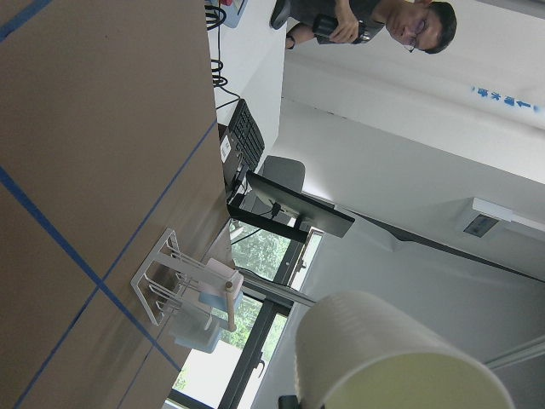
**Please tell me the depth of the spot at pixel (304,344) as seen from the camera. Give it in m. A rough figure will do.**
roughly 0.20 metres

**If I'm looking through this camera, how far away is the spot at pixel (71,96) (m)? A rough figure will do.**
roughly 0.43 metres

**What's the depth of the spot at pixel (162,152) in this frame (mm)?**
roughly 659 millimetres

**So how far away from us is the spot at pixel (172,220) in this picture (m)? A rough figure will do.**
roughly 0.80 metres

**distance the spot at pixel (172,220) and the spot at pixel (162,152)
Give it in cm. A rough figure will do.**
roughly 18 centimetres

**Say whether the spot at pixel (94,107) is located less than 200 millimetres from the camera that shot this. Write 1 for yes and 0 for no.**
0

